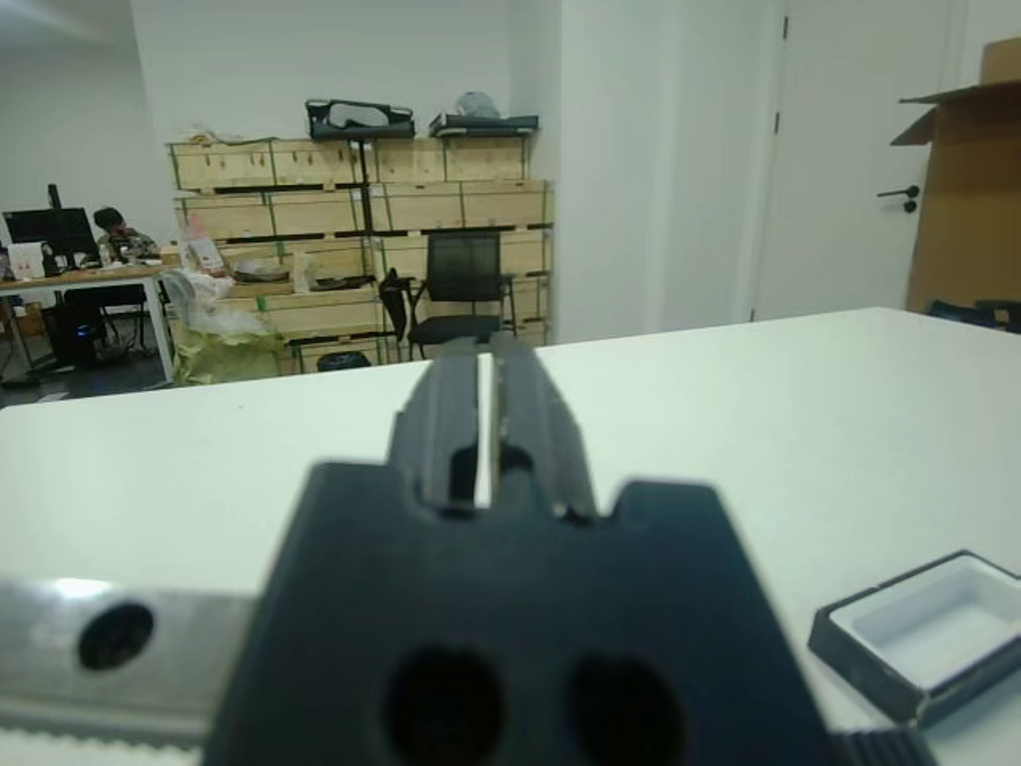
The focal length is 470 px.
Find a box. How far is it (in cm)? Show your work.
Position in the image: (934, 631)
Edge pixels: (900, 576), (954, 707)
Size in pixels = sqrt((954 - 900)**2 + (707 - 576)**2) = 142 px
Actual size ~ 5.8 cm
Depth = focal length * actual size / size in pixels = 470 * 5.8 / 142 = 19.2 cm
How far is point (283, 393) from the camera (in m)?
0.57
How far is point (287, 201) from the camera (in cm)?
278.7
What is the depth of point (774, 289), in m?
2.93
